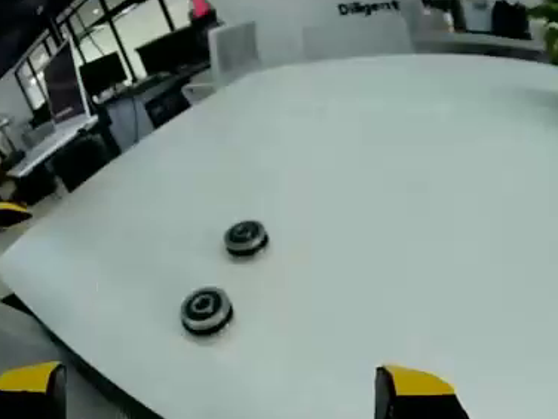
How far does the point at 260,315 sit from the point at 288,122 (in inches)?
15.04

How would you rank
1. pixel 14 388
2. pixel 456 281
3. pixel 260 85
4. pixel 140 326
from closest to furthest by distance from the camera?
pixel 14 388 → pixel 456 281 → pixel 140 326 → pixel 260 85

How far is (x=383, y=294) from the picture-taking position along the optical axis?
224 millimetres

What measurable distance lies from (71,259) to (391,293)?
1.253 ft

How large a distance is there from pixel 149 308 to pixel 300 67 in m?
0.834

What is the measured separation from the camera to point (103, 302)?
0.274 m

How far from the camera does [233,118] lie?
624 mm

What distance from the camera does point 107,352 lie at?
22.3 centimetres

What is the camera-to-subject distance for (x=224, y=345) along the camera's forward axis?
217 mm

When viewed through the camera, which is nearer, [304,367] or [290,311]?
[304,367]

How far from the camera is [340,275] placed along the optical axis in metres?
0.250

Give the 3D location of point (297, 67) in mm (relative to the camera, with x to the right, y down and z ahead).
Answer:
(69, -427, 884)

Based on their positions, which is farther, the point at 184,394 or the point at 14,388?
the point at 184,394

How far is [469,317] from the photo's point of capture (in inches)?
7.40

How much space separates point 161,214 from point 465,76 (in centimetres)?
68.3

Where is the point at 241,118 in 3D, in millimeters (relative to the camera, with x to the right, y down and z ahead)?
(-73, -185, 613)

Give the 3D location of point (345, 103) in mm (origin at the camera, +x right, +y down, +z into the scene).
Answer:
(128, -195, 554)

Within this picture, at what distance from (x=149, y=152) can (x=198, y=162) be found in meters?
0.180

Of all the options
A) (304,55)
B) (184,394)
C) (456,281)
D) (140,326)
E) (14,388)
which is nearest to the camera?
(14,388)

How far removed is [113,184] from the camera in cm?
51.0

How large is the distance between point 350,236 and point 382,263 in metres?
0.044

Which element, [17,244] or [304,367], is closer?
[304,367]

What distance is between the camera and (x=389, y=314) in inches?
8.27
